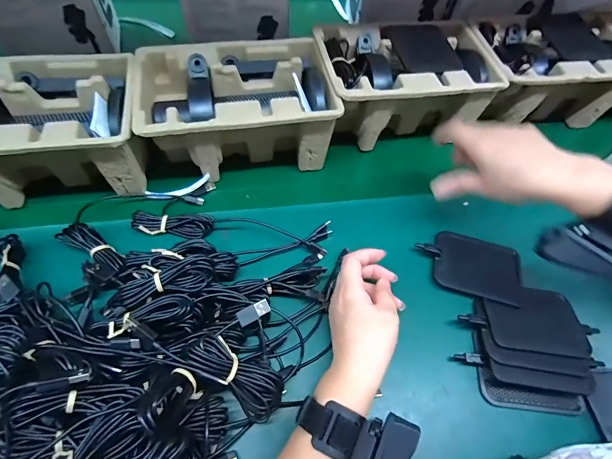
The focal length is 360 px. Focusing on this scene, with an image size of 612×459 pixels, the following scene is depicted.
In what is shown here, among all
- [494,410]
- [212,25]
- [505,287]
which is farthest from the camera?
[212,25]

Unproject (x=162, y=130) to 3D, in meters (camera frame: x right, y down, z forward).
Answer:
(-0.147, -0.101, 0.371)

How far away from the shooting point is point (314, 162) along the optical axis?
1.559 ft

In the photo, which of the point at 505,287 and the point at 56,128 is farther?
the point at 505,287

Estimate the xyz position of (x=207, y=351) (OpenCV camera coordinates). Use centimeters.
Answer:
(-8.3, 10.2, 30.3)

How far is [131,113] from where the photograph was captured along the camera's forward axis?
381 millimetres

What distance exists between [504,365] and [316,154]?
310mm

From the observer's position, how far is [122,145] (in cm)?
37.6

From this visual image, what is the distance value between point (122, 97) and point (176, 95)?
8.3cm

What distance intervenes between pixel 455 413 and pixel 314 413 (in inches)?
6.10

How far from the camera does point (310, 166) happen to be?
48.2cm

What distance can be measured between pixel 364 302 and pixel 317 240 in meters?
0.127

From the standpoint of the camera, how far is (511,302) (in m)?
0.400

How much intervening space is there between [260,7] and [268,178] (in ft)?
0.792

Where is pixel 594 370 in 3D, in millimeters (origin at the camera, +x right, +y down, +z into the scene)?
(296, 144, 372)

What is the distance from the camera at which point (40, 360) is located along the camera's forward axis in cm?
28.5

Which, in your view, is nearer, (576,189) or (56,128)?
(576,189)

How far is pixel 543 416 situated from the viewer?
35.0 cm

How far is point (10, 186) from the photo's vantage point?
402 millimetres

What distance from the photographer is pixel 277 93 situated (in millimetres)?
462

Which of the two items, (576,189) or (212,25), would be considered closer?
(576,189)

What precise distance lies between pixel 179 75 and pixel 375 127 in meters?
0.255

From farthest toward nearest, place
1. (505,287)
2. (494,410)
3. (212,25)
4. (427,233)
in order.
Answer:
(212,25), (427,233), (505,287), (494,410)
